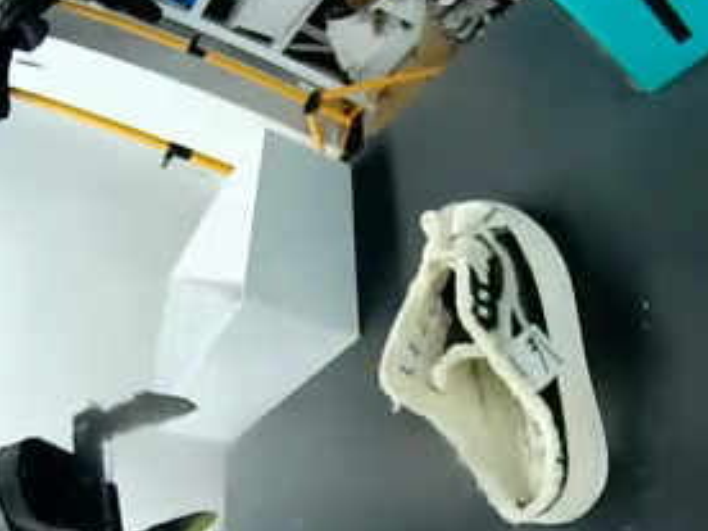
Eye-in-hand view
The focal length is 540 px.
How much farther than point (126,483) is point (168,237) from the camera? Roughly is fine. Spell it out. forty-nine centimetres
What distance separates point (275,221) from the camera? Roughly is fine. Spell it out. sixty-two centimetres
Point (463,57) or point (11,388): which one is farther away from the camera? point (11,388)
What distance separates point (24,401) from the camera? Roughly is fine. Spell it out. one hundred thirty-seven centimetres
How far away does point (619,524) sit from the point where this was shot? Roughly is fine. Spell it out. twenty-seven centimetres
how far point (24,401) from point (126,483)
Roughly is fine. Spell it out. forty centimetres
